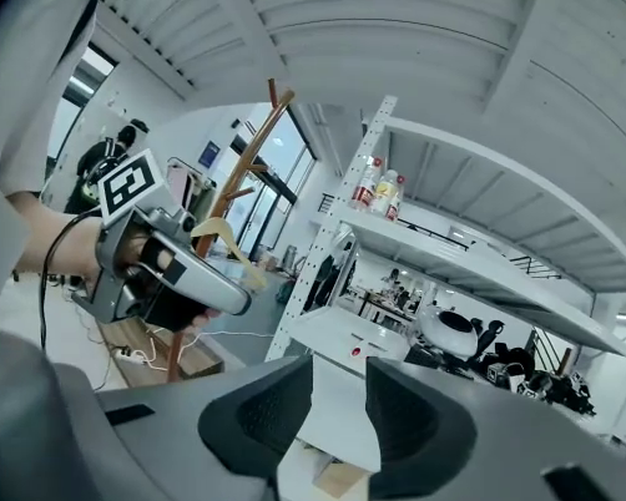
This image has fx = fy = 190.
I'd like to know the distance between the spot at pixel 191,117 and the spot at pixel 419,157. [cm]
350.4 centimetres.
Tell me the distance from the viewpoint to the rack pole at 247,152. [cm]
51.3 centimetres.
